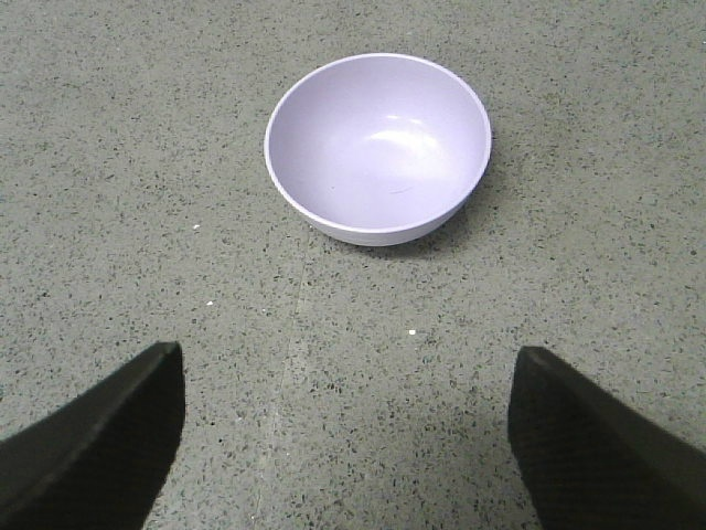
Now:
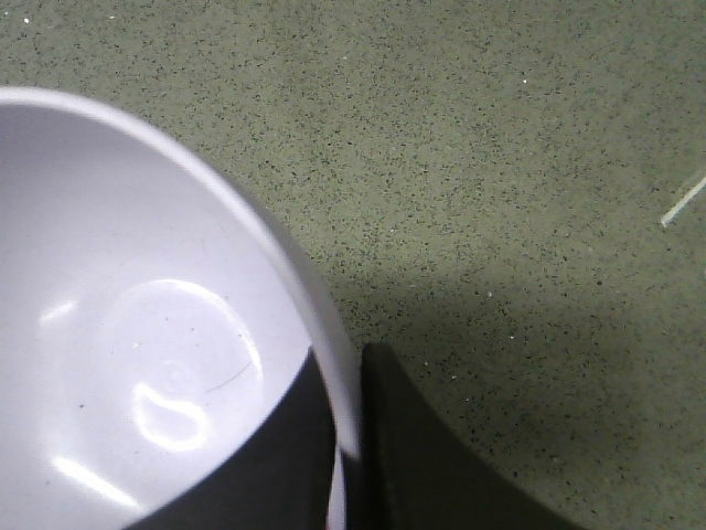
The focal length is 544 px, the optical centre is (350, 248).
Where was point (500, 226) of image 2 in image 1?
[577, 193]
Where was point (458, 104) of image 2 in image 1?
[528, 75]
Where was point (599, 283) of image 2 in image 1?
[693, 252]
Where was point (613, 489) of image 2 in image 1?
out of view
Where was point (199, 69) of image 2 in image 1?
[262, 42]
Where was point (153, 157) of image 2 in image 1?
moved
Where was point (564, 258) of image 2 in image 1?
[651, 227]
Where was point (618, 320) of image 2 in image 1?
out of view
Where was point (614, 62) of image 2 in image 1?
[695, 39]
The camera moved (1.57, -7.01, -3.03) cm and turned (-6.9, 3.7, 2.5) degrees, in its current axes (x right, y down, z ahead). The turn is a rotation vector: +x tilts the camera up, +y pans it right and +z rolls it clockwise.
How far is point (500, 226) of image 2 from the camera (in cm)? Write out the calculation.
Same point in image 1: (577, 193)
Lens distortion: small
With the camera's turn undone = (577, 193) rotated by (6.9, -3.7, -2.5) degrees = (537, 119)
Parallax in y = 119 - 226 = -107 px
Pixels from centre = 119 - 248 = -129 px
Depth = (focal length * move down - pixels from centre * move ahead) / parallax = (544 * (-7.01) - (-129) * (-3.03)) / (-107) = (-3813.44 - 390.87) / (-107) = -4204.31 / (-107) = 39.3 cm
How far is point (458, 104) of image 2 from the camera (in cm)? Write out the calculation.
Same point in image 1: (528, 75)
Lens distortion: small
With the camera's turn undone = (528, 75) rotated by (6.9, -3.7, -2.5) degrees = (488, -4)
Parallax in y = -4 - 104 = -108 px
Pixels from centre = -4 - 248 = -252 px
Depth = (focal length * move down - pixels from centre * move ahead) / parallax = (544 * (-7.01) - (-252) * (-3.03)) / (-108) = (-3813.44 - 763.56) / (-108) = -4577 / (-108) = 42.4 cm
